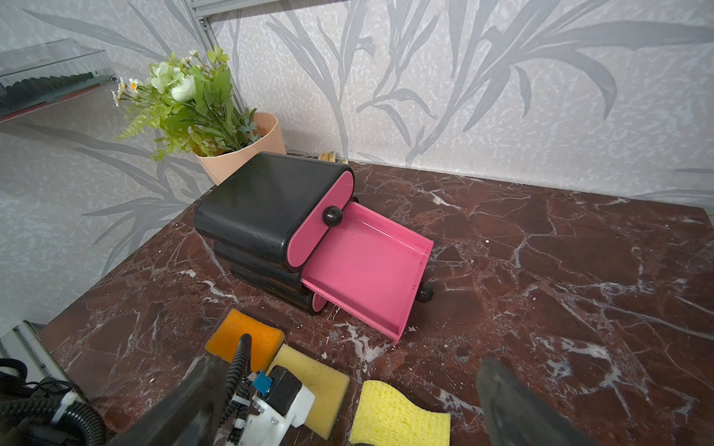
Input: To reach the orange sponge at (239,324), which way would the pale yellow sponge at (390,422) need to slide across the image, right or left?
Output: Left.
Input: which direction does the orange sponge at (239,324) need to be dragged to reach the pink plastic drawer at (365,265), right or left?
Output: Right.
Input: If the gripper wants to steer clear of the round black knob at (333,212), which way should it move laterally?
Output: Right.
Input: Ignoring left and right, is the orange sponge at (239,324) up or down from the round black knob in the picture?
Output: Down.
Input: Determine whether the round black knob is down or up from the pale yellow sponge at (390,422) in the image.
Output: Up.
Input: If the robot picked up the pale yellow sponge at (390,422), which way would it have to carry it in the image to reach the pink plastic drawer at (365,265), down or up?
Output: Up.
